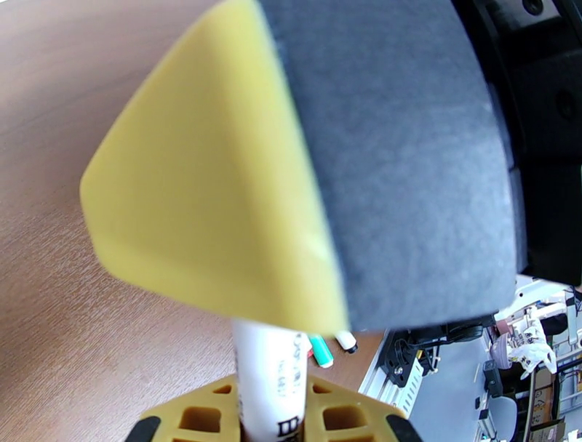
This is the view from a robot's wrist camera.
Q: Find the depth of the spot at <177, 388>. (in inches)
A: 7.8 inches
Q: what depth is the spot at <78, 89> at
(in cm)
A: 22.6 centimeters
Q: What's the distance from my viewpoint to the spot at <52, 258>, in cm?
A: 17.4 centimeters
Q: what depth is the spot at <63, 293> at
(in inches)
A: 6.8 inches
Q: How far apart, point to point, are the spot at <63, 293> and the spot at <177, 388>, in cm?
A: 10.9 centimeters
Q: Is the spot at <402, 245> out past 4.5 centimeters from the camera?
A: no
